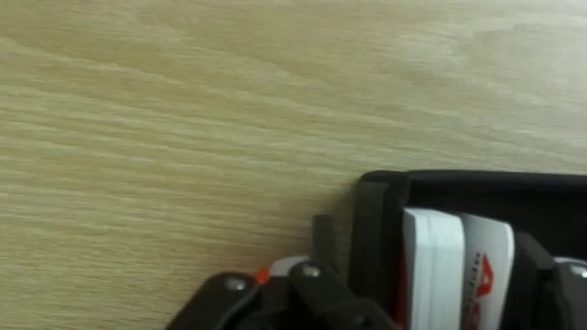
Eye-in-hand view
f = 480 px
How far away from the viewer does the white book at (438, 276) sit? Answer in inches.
5.9 inches

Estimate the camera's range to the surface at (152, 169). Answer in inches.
8.6 inches

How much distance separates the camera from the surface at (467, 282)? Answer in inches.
6.0 inches

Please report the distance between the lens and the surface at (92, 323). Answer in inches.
8.5 inches

